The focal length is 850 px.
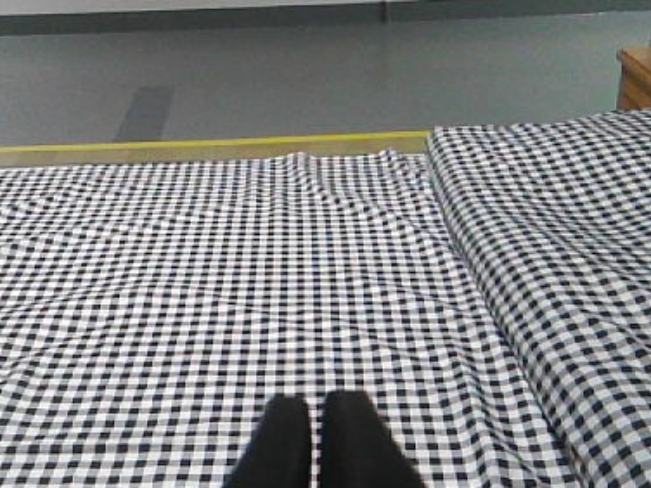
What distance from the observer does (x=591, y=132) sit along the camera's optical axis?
1.330 metres

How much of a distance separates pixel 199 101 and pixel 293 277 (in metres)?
2.637

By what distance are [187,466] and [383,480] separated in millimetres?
733

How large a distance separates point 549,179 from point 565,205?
0.083 m

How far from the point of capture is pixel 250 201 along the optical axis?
1329 millimetres

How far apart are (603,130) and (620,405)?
0.679 m

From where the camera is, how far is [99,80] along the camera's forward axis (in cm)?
393.2

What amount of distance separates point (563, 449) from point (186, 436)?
356 millimetres

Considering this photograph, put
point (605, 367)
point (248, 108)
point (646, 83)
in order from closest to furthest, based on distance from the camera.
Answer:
point (605, 367) → point (646, 83) → point (248, 108)

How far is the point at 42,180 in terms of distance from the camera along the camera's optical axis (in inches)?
56.77

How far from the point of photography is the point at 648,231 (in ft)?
3.441

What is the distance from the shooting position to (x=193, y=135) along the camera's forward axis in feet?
10.584

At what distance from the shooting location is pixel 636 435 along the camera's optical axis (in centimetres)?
72.1

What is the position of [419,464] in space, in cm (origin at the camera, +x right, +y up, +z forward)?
(8.6, -20.3, 78.9)

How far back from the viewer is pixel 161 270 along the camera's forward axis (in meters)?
1.133

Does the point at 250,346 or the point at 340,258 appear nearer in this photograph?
the point at 250,346

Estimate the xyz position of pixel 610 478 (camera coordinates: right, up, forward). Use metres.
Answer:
(0.234, -0.193, 0.714)

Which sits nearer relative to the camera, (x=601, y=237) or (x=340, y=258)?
(x=601, y=237)

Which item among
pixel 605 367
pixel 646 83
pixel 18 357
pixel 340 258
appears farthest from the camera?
pixel 646 83

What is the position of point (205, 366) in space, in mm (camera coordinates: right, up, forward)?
(-131, -133, 933)

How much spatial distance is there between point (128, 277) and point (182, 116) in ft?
7.915

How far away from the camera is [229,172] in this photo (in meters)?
1.447

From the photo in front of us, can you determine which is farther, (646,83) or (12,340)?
(646,83)
